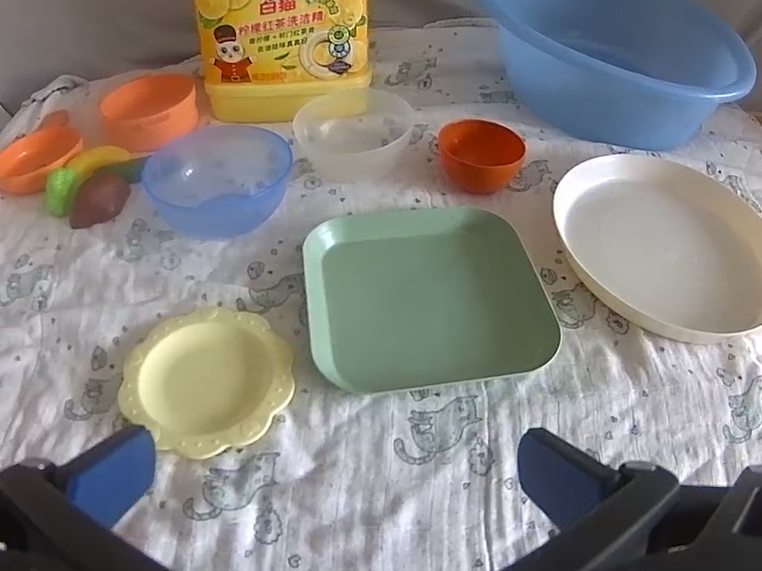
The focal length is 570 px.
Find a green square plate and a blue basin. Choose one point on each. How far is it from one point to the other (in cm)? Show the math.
Green square plate: pixel (428, 298), depth ≈ 34.4 cm
Blue basin: pixel (614, 46), depth ≈ 53.7 cm
Offset in the image plane ≈ 38.0 cm
Depth offset = 53.7 - 34.4 = 19.3 cm
Total distance = √(offset in the image plane² + depth offset²) = √(38.0² + 19.3²) = 42.6 cm
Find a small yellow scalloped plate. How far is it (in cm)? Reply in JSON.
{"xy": [206, 382], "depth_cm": 30.7}
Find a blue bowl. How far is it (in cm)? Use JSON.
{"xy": [218, 179], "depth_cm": 41.5}
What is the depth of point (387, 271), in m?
0.361
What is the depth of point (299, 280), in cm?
35.9
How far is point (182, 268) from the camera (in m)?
0.372
